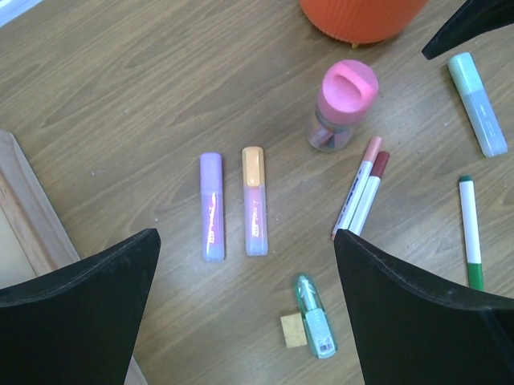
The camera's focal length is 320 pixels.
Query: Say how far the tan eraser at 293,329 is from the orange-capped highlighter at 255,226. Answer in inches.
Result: 4.4 inches
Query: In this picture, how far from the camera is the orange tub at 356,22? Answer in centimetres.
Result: 30.7 centimetres
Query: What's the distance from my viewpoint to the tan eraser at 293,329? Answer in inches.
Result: 12.7 inches
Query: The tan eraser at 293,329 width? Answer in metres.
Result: 0.021 metres
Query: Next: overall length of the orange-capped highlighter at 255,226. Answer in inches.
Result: 4.6 inches
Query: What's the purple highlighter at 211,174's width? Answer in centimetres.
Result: 2.2 centimetres
